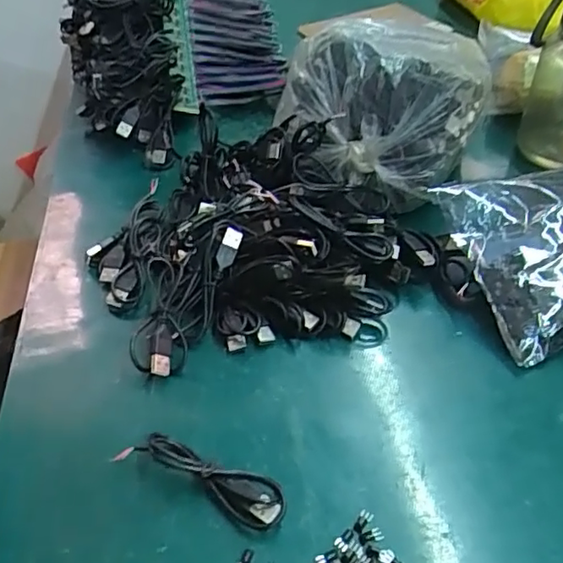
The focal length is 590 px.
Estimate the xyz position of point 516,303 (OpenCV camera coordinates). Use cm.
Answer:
(15.9, 1.5, 39.8)

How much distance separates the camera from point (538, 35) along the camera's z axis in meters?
0.51

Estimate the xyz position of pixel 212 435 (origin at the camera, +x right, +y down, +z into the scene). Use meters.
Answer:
(-0.041, 0.093, 0.355)

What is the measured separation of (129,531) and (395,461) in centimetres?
15.2

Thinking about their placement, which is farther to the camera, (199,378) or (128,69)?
(128,69)

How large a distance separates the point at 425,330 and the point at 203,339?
0.517ft

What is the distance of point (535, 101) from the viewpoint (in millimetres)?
561

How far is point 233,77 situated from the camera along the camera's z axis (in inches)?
24.73

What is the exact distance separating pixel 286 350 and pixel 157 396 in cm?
9.2

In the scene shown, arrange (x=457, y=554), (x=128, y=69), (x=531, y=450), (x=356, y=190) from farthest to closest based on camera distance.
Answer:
(x=128, y=69)
(x=356, y=190)
(x=531, y=450)
(x=457, y=554)

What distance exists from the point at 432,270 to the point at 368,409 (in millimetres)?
128

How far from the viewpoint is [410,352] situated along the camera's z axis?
16.06 inches

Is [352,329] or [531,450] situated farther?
[352,329]

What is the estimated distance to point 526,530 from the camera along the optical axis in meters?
0.31

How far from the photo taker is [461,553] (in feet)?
1.01

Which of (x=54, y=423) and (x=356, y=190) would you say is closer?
(x=54, y=423)

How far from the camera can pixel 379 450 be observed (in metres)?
0.35

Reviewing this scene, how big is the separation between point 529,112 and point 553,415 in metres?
0.33

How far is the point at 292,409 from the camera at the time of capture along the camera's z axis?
371 millimetres

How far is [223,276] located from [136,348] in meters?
0.08

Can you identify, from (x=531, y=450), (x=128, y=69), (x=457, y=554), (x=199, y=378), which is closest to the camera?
(x=457, y=554)

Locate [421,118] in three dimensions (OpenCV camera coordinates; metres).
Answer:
(0.106, -0.123, 0.446)

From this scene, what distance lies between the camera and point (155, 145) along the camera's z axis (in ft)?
1.90
